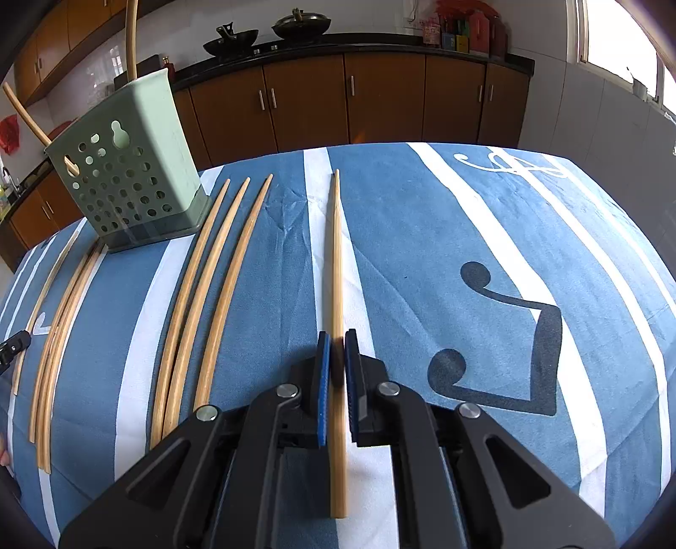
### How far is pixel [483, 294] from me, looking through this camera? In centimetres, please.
Approx. 14.3 centimetres.

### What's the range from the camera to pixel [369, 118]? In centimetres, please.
Approx. 115.9 centimetres.

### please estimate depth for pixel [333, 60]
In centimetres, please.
Approx. 90.1 centimetres.

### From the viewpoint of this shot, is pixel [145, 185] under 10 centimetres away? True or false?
False.

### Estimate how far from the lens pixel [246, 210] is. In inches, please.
Approx. 8.5 inches.

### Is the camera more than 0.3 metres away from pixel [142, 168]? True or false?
False.

